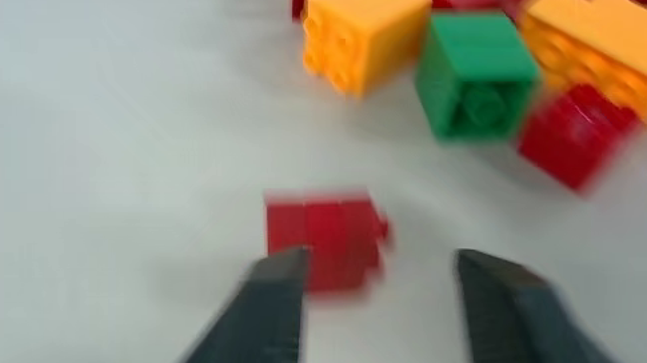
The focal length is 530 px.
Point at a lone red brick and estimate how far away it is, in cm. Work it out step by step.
Location: (326, 239)
Edge pixels: (325, 196), (331, 295)
Apparent size = sqrt((331 - 325)^2 + (295 - 196)^2) = 99 px
Real size: about 2.9 cm
Distance = focal length * real size / apparent size = 530 * 2.9 / 99 = 15.5 cm
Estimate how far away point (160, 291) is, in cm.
15.5
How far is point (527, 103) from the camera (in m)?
0.195
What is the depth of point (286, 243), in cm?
14.3
